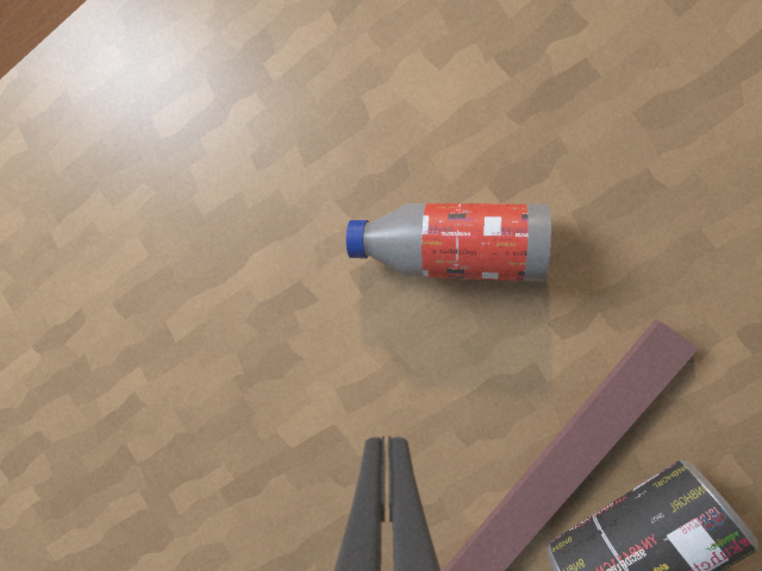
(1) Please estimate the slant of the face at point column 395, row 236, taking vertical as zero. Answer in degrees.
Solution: about 63°
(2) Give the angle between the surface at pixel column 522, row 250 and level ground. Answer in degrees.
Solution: about 13°
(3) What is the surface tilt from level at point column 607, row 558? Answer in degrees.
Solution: about 40°
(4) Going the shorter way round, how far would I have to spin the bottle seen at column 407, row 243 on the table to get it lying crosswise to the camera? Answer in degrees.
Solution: about 2°
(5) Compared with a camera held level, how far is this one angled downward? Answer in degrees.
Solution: about 78°
